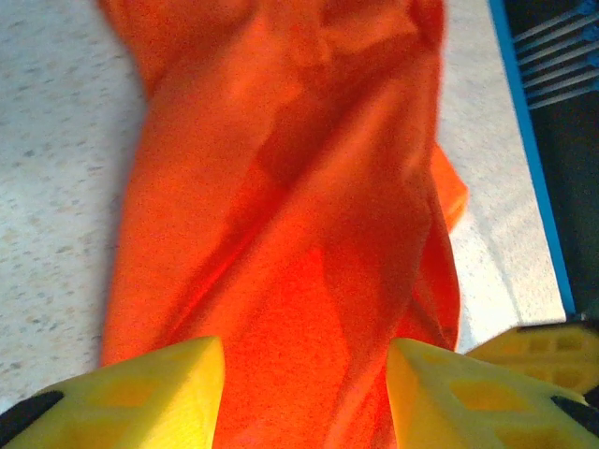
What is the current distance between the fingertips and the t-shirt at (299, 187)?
The separation between the fingertips and the t-shirt at (299, 187) measures 158 millimetres.
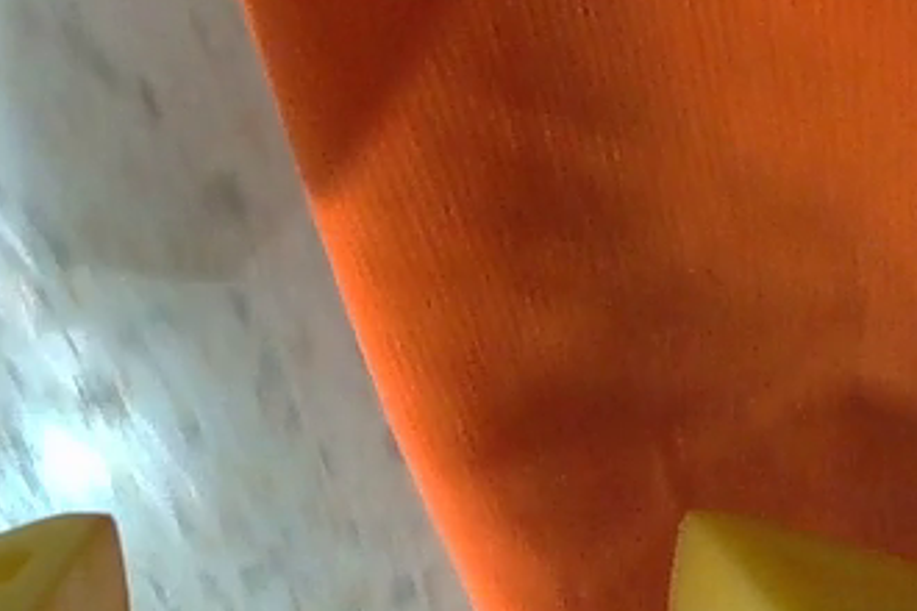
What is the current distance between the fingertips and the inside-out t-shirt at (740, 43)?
The separation between the fingertips and the inside-out t-shirt at (740, 43) measures 58 millimetres.
